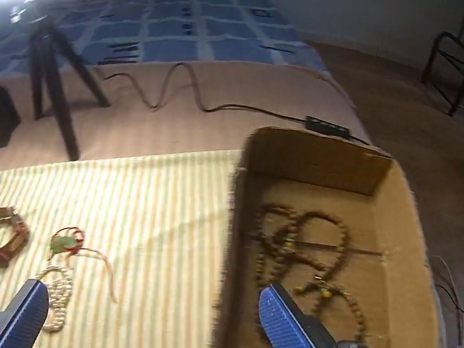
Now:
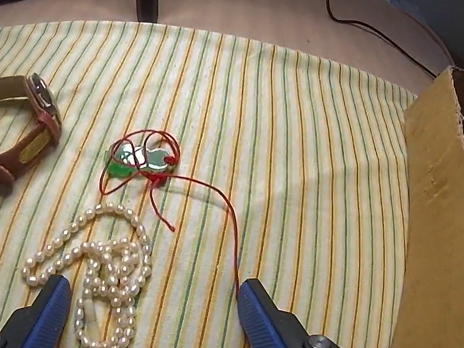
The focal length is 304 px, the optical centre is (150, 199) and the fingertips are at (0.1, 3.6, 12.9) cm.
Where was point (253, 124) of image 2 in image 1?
[124, 212]
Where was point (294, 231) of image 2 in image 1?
[144, 265]
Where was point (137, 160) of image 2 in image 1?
[63, 243]
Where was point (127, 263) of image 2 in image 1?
[60, 289]
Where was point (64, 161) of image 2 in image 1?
[31, 248]
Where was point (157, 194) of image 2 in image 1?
[73, 257]
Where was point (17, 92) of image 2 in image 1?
[5, 215]
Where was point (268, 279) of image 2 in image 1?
[128, 289]
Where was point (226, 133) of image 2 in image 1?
[109, 220]
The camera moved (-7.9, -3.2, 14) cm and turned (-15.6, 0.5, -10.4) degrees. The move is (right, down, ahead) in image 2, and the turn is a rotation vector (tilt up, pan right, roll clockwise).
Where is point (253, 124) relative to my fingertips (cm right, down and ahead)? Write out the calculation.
Same point in image 1: (124, 212)
Lens distortion: small
With the camera's turn undone = (124, 212) rotated by (15.6, -0.5, 10.4) degrees = (126, 123)
Shift in x = 126 - 253 = -127 px
Pixels from centre = 126 - 150 = -24 px
Depth = (focal length * move right - pixels from centre * move ahead) / shift = (304 * (-7.9) - (-24) * 14) / (-127) = (-2401.6 - (-336)) / (-127) = -2065.6 / (-127) = 16.3 cm
Right of the camera ~ 5.8 cm
Down from the camera ~ -4.2 cm
From the fingertips = (right, down, depth) - fingertips = (5.8, -4.2, 16.3) - (0.1, 3.6, 12.9) = (5.7, -7.8, 3.4) cm
Between the fingers? no
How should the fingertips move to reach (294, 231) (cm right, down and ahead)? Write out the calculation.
Same point in image 1: (144, 265)
Lens distortion: too large to triangulate
Depth by eye ~ 13.0 cm
Right of the camera ~ 6.7 cm
Down from the camera ~ 1.5 cm
From the fingertips = (right, down, depth) - fingertips = (6.7, 1.5, 13.0) - (0.1, 3.6, 12.9) = (6.6, -2.1, 0.1) cm
Between the fingers? no
